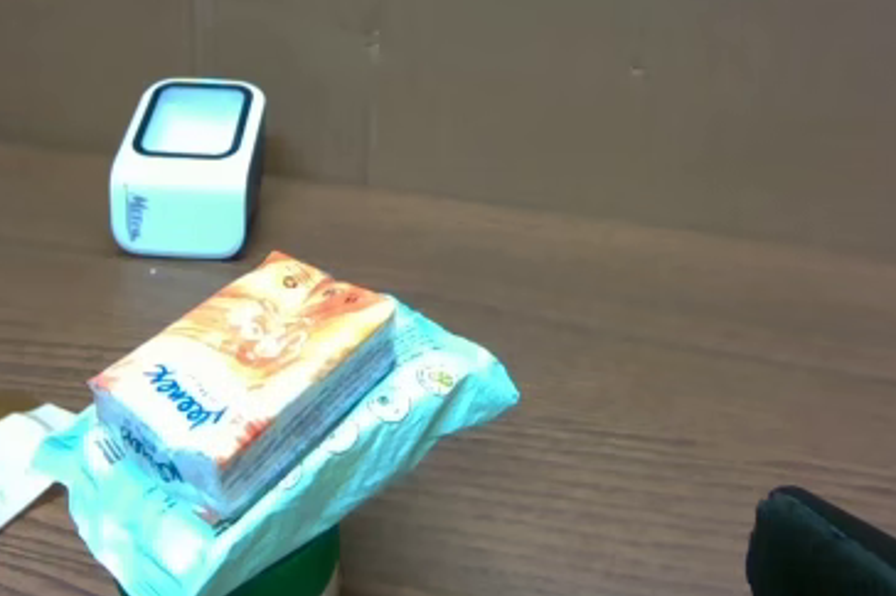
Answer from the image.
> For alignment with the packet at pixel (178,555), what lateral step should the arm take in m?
Left 0.047 meters
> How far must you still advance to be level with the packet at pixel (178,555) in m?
0.071 meters
